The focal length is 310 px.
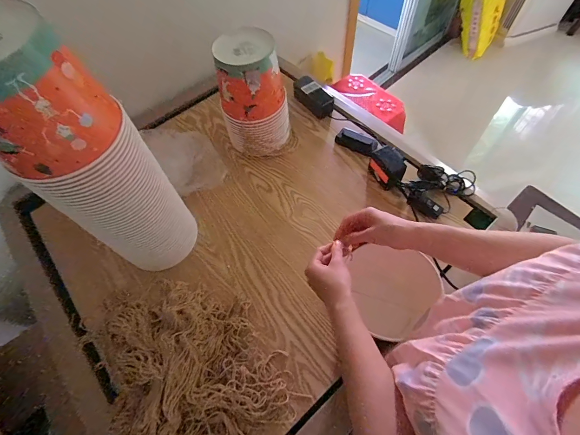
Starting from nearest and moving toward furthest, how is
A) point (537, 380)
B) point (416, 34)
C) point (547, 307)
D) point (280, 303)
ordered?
point (537, 380) < point (547, 307) < point (280, 303) < point (416, 34)

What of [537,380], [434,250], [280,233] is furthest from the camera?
[280,233]

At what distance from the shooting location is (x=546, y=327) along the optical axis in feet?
0.82

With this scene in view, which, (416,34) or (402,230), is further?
(416,34)

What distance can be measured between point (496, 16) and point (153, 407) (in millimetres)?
2448

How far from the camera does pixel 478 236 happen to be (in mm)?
436

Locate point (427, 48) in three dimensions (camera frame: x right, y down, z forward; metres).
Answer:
(0.887, -1.094, 1.975)

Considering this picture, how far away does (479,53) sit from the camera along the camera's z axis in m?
1.88

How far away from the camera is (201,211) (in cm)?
71.9

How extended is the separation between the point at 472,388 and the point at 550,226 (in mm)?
1035

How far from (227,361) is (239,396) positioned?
0.06 meters

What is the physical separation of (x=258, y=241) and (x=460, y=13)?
6.652 ft

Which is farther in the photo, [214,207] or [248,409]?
[214,207]

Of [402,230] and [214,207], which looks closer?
[402,230]

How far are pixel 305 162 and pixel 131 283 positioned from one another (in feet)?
1.58

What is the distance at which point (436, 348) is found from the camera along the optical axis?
1.047 feet

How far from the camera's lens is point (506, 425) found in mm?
211

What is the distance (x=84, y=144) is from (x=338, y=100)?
2.269 feet

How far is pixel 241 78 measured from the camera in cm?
62.3

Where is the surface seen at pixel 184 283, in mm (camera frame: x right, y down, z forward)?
(-218, 136, 633)

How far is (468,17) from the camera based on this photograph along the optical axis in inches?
72.59

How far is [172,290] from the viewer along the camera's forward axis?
0.62 meters

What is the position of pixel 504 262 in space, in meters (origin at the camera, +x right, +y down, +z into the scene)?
(0.291, 0.062, 0.416)
